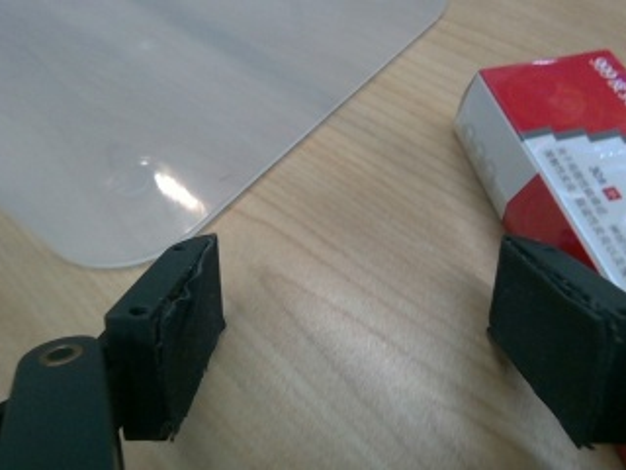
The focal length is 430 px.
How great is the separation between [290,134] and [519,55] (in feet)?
0.293

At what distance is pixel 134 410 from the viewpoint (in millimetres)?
67

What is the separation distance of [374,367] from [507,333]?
0.030 meters

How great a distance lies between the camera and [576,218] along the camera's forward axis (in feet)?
0.299

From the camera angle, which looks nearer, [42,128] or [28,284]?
[28,284]

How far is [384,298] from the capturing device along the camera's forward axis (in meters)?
0.107

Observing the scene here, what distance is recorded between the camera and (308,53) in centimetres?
15.3

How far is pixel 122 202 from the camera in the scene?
0.404ft

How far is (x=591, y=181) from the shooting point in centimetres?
9.6

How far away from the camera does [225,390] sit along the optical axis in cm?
9.7

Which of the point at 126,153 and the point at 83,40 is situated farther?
the point at 83,40

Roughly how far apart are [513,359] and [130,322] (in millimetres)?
76

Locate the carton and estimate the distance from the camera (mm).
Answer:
[591, 167], 97 mm

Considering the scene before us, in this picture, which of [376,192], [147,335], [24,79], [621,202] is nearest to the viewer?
[147,335]

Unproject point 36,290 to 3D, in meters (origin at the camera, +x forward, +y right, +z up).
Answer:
(0.111, -0.072, -0.015)

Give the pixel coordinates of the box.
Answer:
(132,118)

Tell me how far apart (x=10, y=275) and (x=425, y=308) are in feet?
0.357

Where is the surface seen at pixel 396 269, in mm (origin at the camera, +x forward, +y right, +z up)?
(111, 22, -9)

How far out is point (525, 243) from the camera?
3.30 inches
